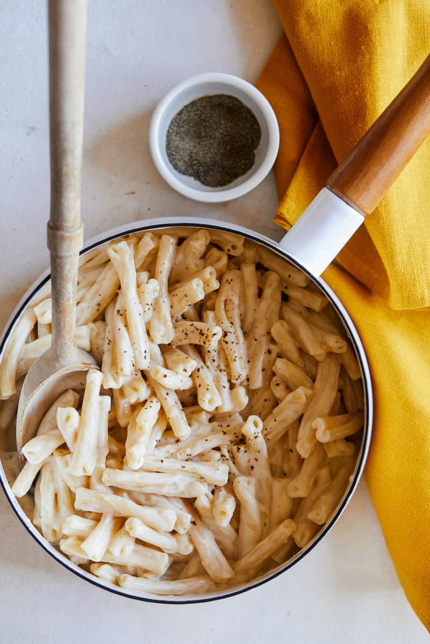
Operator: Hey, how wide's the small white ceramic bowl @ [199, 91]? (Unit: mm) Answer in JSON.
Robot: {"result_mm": 74}
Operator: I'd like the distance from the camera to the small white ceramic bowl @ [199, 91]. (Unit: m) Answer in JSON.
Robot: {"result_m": 0.526}
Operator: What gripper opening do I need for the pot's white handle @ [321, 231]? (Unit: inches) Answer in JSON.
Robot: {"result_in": 1.1}
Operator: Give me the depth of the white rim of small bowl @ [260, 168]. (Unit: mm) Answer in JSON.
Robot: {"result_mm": 515}
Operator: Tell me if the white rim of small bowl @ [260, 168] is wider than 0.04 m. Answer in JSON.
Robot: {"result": true}
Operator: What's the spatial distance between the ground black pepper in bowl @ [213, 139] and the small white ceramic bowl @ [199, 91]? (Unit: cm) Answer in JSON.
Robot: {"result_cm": 2.9}
